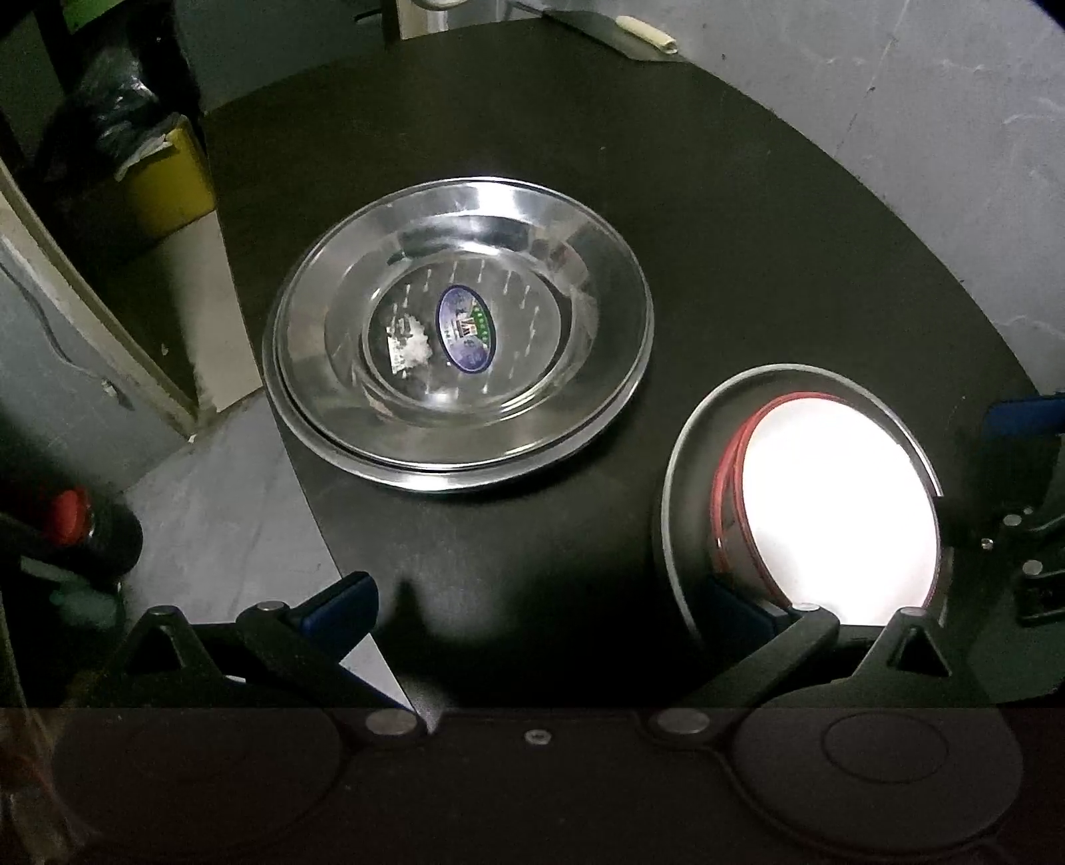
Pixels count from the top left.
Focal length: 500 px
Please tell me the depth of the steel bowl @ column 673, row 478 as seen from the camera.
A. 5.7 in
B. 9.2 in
A
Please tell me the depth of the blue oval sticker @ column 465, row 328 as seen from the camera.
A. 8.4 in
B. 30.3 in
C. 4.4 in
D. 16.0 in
A
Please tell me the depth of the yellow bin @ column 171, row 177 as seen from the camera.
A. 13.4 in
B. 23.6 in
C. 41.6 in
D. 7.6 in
C
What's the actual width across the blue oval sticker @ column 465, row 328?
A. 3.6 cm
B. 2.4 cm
B
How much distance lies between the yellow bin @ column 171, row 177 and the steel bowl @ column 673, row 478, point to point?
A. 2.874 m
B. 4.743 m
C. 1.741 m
C
